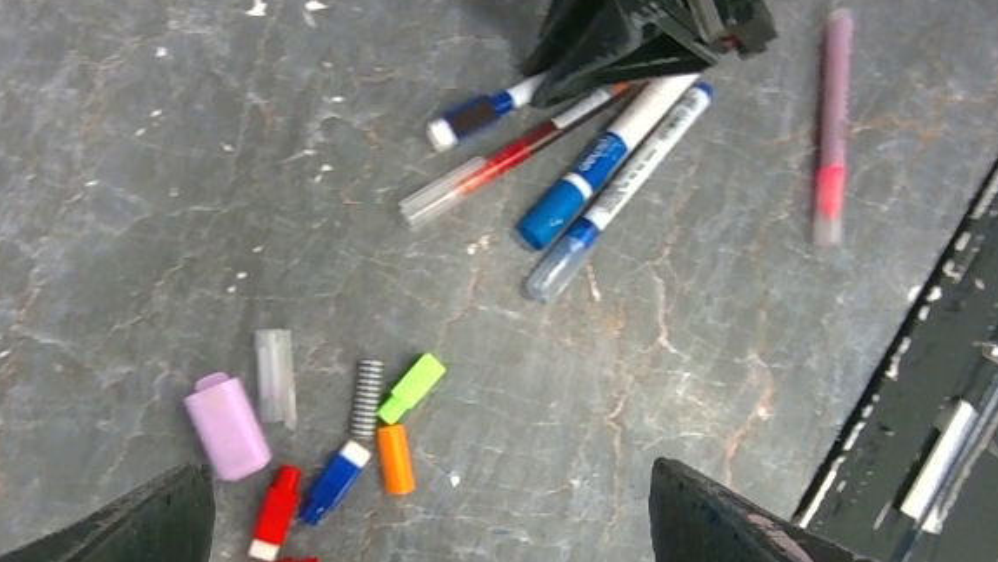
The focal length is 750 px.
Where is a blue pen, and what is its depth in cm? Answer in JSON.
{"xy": [562, 263], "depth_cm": 34.6}
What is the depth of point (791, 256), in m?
0.38
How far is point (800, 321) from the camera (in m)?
0.38
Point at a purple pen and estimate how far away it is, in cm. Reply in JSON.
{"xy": [838, 25], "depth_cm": 37.5}
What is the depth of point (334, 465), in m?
0.33
